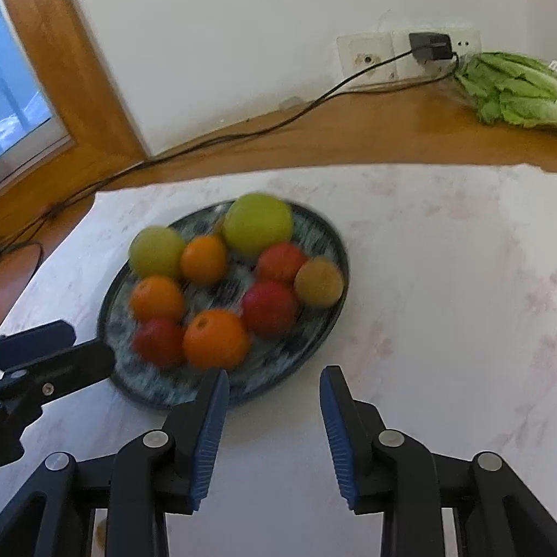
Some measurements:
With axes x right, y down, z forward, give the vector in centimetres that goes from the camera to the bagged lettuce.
(28.8, -23.8, 27.2)
